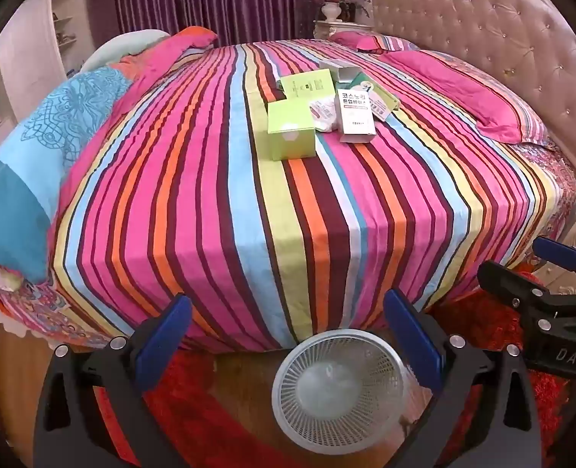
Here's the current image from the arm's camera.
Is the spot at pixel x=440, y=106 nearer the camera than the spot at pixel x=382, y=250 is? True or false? false
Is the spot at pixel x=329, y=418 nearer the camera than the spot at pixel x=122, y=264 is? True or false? false
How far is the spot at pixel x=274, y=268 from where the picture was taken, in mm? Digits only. 246
